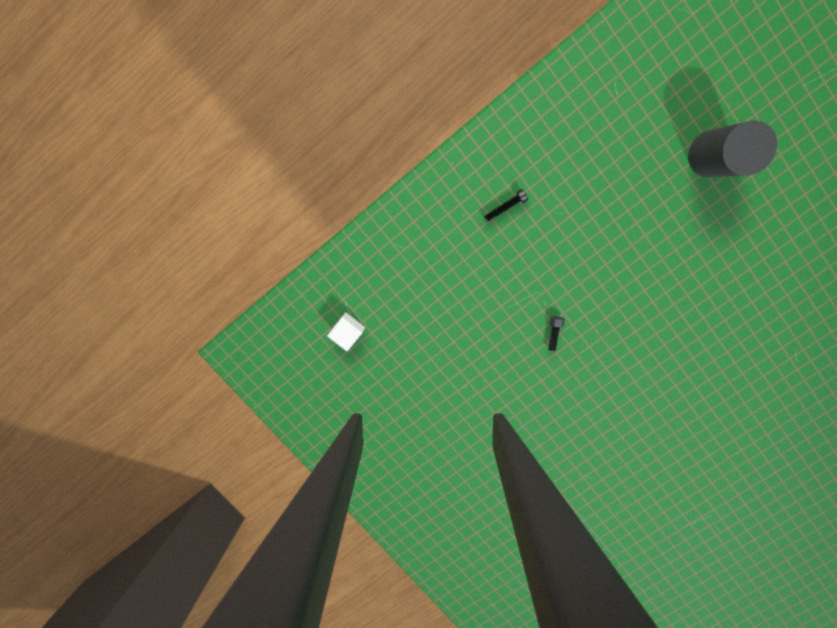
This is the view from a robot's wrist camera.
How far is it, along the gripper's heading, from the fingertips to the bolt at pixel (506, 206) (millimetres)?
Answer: In the gripper's forward direction, the gap from the tips to the bolt at pixel (506, 206) measures 213 mm.
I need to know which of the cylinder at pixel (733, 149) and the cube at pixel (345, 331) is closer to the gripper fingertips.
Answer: Considering the cylinder at pixel (733, 149) and the cube at pixel (345, 331), the one nearest the gripper tips turns out to be the cube.
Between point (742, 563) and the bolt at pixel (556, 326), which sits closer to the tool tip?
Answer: When point (742, 563) and the bolt at pixel (556, 326) are compared by distance to the fingertips, the closer is the bolt at pixel (556, 326).
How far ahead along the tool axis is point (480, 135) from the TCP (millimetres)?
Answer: Moving straight along its axis, the tool tip reaches the level of point (480, 135) after 220 mm.
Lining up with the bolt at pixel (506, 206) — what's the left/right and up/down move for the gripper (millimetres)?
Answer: The lateral and vertical move bringing the gripper in line with the bolt at pixel (506, 206) is 55 mm to the right and 59 mm up.
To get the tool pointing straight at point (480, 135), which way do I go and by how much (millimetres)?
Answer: Aiming the tool tip at point (480, 135) without moving forward requires 36 mm to the right and 106 mm up.
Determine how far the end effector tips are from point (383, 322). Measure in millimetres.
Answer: Measured from the fingertips, point (383, 322) is 225 mm away.
